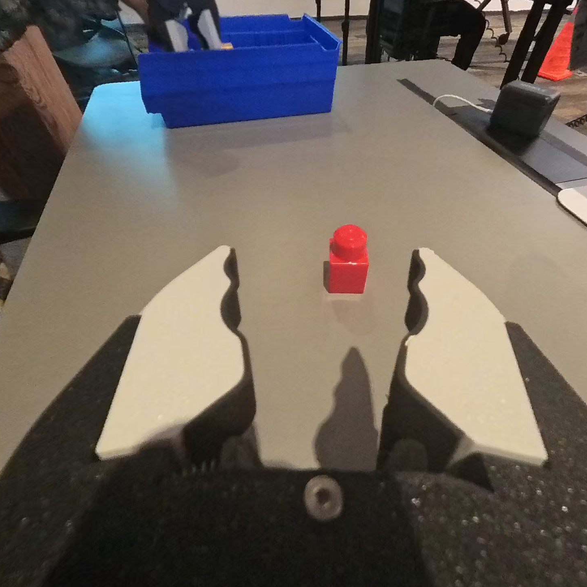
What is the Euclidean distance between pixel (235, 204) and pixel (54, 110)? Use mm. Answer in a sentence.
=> The actual distance between pixel (235, 204) and pixel (54, 110) is close to 600 millimetres.
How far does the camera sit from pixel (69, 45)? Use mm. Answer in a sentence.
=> The z-distance from the camera to pixel (69, 45) is 1943 millimetres.
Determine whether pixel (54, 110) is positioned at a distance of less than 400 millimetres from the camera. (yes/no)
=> no
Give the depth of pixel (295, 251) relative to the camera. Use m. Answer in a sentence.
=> Pixel (295, 251) lies at roughly 0.324 metres from the camera.
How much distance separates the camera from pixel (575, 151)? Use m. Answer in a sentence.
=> From the viewpoint of this photo, pixel (575, 151) is 0.429 metres away.
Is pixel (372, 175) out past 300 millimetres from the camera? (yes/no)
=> yes
